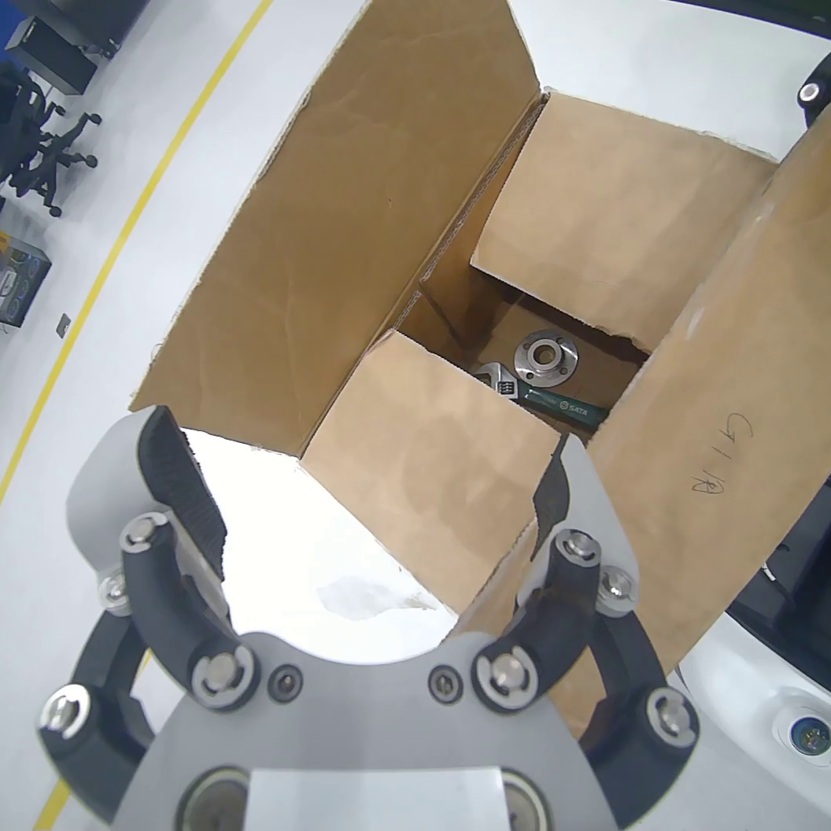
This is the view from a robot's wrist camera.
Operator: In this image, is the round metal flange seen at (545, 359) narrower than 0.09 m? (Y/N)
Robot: Y.
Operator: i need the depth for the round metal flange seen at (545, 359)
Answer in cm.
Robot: That's 34.8 cm.
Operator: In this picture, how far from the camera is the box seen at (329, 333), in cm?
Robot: Roughly 25.5 cm from the viewpoint.
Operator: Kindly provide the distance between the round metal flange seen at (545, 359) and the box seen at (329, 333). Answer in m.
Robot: ~0.213 m
